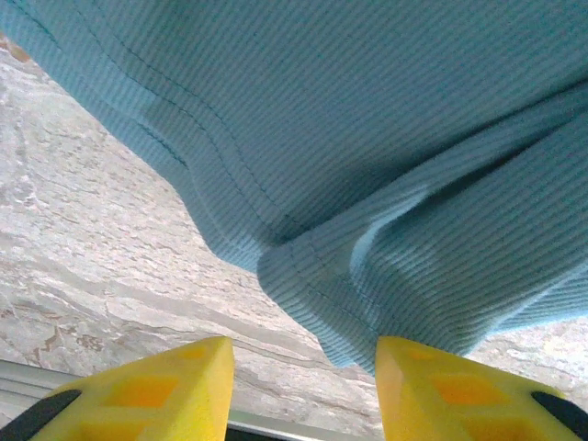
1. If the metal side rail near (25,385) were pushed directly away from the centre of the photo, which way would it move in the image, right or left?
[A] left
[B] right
[A]
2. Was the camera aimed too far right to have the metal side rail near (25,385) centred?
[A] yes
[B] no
[A]
